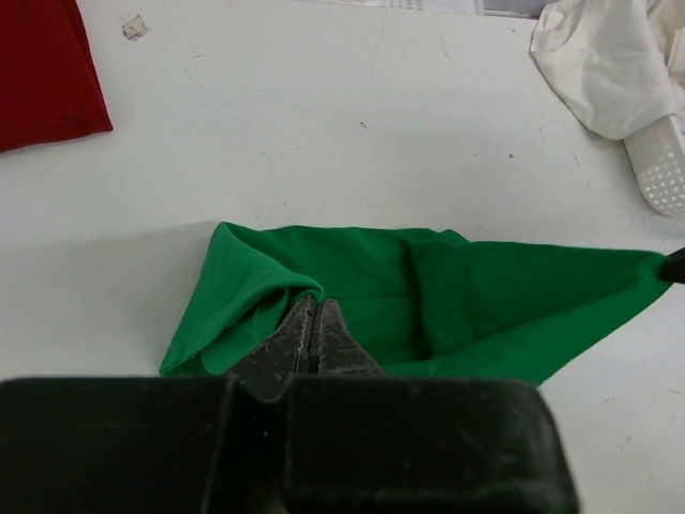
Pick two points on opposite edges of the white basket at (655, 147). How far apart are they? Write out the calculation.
Real span ≈ 13.6 cm
Opposite edges: (649, 125), (679, 217)
Apparent span = sqrt((679 - 649)^2 + (217 - 125)^2) = 97 px
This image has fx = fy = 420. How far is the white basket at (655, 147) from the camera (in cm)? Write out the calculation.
Distance from the camera = focal length * real span / apparent span = 420 * 13.6 / 97 = 58.9 cm
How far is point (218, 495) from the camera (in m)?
0.041
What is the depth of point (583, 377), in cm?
50.7
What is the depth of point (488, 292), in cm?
36.5
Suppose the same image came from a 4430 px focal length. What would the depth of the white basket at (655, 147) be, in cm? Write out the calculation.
Distance from the camera = focal length * real span / apparent span = 4430 * 13.6 / 97 = 621.1 cm
